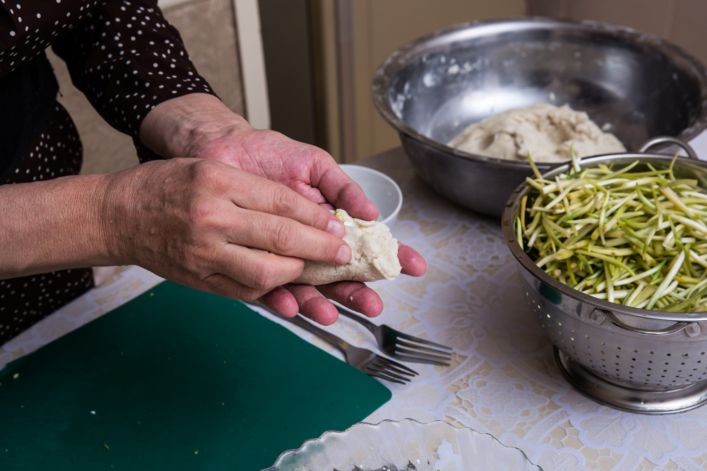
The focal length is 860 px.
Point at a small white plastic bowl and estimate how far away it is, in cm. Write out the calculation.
Location: (377, 190)
Opposite edges: (345, 163), (397, 214)
Size in the image = sqrt((397 - 345)^2 + (214 - 163)^2) = 73 px
True size ≈ 6.9 cm
Distance from the camera = focal length * true size / size in the image = 860 * 6.9 / 73 = 81.3 cm
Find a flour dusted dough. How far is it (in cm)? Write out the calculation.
Location: (537, 134)
Opposite edges: (451, 140), (615, 136)
Size in the image = sqrt((615 - 451)^2 + (140 - 136)^2) = 164 px
True size ≈ 15.8 cm
Distance from the camera = focal length * true size / size in the image = 860 * 15.8 / 164 = 82.9 cm
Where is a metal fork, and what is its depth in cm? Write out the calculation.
Location: (355, 353)
Opposite edges: (243, 301), (408, 380)
Size in the image = sqrt((408 - 243)^2 + (380 - 301)^2) = 183 px
True size ≈ 14.0 cm
Distance from the camera = focal length * true size / size in the image = 860 * 14.0 / 183 = 65.8 cm
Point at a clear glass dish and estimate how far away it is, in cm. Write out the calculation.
Location: (403, 451)
Opposite edges: (263, 469), (536, 465)
Size in the image = sqrt((536 - 263)^2 + (469 - 465)^2) = 273 px
True size ≈ 17.6 cm
Distance from the camera = focal length * true size / size in the image = 860 * 17.6 / 273 = 55.4 cm
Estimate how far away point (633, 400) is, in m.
0.610
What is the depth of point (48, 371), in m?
0.659
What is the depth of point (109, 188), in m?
0.545
